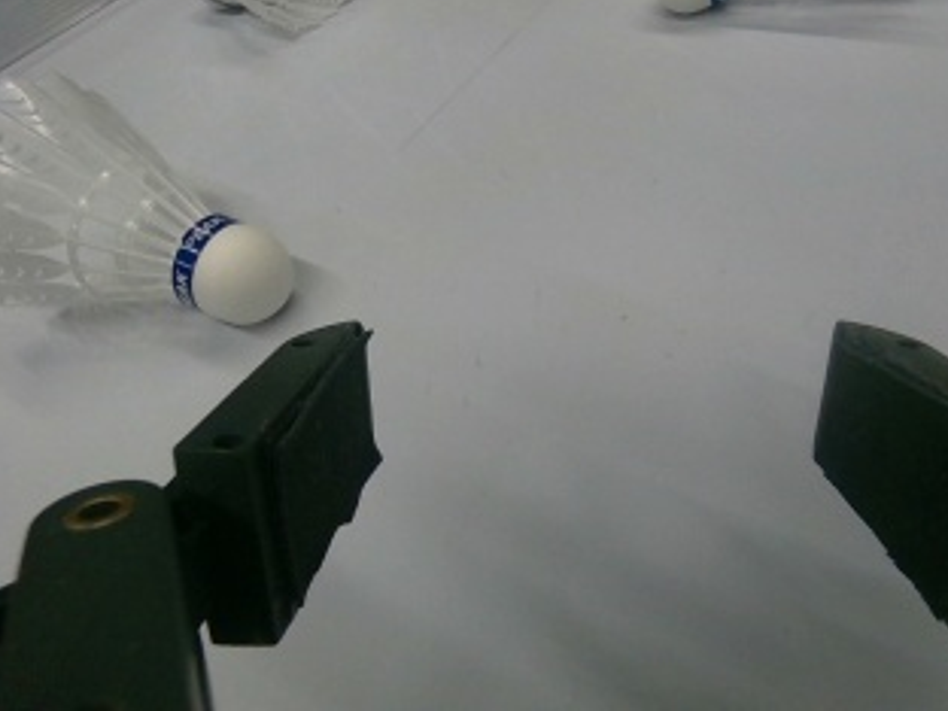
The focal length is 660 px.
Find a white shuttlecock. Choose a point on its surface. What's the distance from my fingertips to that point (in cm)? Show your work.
Where the fingertips would meet: at (595, 385), depth ≈ 11.2 cm
White shuttlecock: at (71, 217), depth ≈ 15.9 cm
Forward = object depth - fingertip depth = 15.9 - 11.2 = 4.7 cm
Right of the fingertips ≈ -12.3 cm
Down from the fingertips ≈ -3.8 cm
Total distance = √(forward² + right² + down²) = √(4.7² + (-12.3)² + (-3.8)²) = 13.7 cm
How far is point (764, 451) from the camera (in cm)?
12.8
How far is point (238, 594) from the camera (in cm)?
6.5
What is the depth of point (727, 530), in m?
0.12
